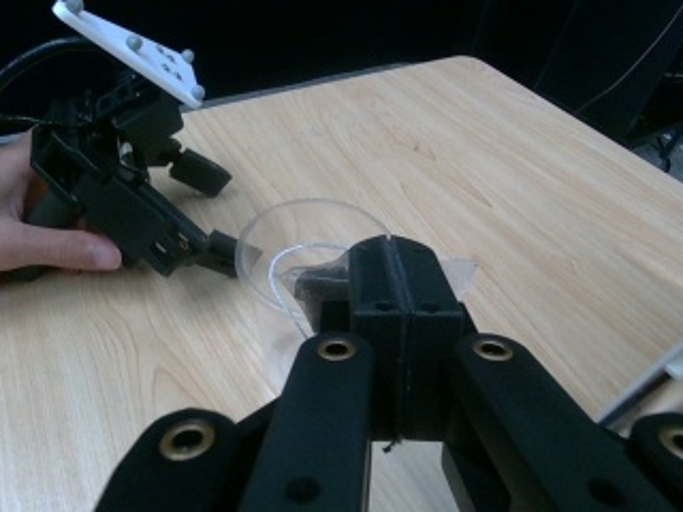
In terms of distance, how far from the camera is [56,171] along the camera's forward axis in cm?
23.3

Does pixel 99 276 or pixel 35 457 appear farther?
pixel 99 276

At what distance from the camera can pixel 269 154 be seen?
0.40 meters

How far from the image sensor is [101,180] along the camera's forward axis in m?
0.23

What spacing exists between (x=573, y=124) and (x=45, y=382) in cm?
50.7

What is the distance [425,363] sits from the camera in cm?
8.2

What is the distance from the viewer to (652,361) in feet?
0.94

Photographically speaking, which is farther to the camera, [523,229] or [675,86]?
[675,86]

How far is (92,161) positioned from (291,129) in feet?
0.75

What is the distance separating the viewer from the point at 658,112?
4.977 feet

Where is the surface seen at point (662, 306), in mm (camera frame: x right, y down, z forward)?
(222, 35, 318)

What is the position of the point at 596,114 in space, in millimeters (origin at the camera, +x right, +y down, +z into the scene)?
(761, -424, 1378)

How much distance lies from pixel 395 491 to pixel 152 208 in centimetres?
18.6

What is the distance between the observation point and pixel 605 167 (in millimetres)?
432

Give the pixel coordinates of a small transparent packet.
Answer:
(316, 280)

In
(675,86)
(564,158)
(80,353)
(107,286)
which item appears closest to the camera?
(80,353)

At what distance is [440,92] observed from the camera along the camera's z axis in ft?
1.66

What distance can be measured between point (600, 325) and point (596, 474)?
29.1 cm
